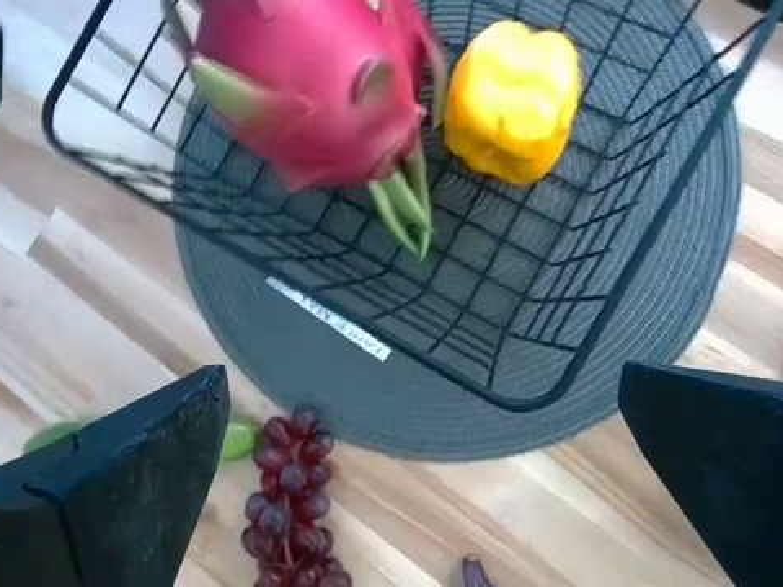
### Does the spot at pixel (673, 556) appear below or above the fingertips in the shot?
Below

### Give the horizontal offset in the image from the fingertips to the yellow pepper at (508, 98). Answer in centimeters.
Right by 5.8 centimeters

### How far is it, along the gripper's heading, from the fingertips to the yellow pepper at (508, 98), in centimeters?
~20.5 centimeters

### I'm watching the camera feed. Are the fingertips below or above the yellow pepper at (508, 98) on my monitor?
Below

